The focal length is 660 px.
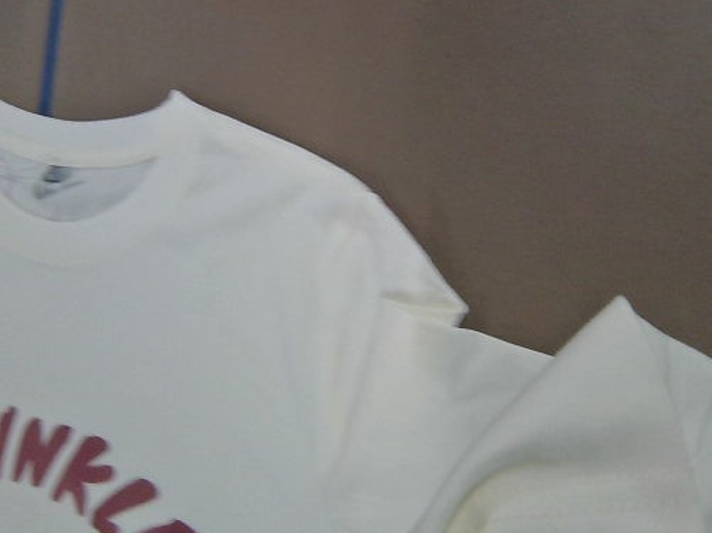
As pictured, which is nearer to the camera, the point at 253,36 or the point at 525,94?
the point at 525,94

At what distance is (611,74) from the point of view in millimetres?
290

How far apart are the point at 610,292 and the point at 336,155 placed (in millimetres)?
148

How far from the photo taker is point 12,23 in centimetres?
42.7

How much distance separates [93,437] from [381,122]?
239 millimetres

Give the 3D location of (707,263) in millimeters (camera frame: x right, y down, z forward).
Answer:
(146, -1, 271)

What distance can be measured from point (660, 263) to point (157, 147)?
0.894 feet

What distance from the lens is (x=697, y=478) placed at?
0.836ft

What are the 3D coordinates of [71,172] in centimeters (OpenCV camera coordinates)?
(-17.3, -5.7, 40.0)

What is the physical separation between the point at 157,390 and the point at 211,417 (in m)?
0.04

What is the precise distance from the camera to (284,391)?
338 millimetres

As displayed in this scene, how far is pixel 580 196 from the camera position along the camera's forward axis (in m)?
0.29

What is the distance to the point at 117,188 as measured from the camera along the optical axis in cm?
38.6

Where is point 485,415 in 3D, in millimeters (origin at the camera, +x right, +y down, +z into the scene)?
(59, 68, 300)

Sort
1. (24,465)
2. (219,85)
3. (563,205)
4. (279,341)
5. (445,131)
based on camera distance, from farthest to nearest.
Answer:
1. (24,465)
2. (219,85)
3. (279,341)
4. (445,131)
5. (563,205)

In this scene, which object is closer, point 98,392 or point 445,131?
point 445,131

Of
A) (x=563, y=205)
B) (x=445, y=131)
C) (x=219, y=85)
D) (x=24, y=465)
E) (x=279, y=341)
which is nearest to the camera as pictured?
(x=563, y=205)

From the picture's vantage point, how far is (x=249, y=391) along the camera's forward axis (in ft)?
1.13

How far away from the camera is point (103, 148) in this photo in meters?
0.39

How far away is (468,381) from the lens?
30.5 cm

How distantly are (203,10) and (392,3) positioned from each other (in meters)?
0.12

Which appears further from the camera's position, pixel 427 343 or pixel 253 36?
pixel 253 36

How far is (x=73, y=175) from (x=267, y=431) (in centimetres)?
19.7
